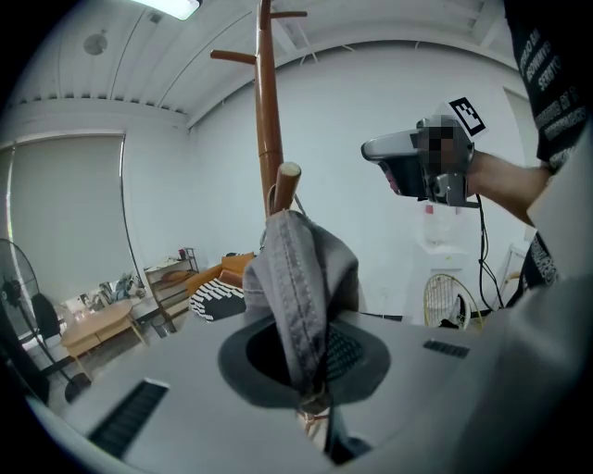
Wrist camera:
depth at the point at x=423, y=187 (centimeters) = 17.5
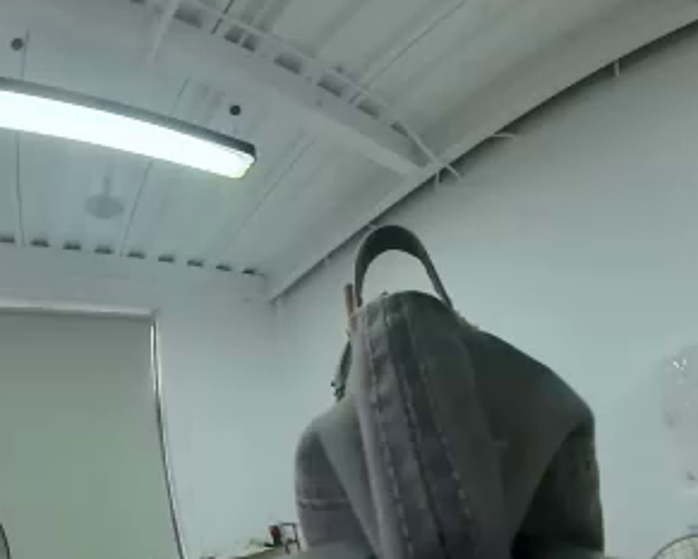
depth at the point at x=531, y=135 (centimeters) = 178.0
